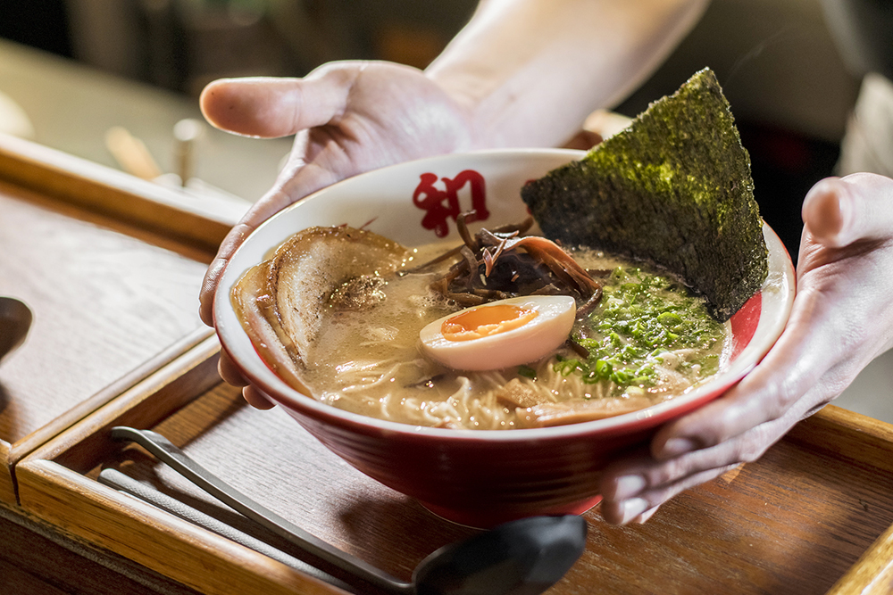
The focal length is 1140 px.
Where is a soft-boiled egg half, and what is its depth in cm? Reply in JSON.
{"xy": [501, 333], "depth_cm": 43.1}
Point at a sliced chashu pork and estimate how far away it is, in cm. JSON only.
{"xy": [310, 292], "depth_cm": 45.9}
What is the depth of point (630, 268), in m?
0.495
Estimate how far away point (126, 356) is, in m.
0.493
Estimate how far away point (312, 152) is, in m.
0.508
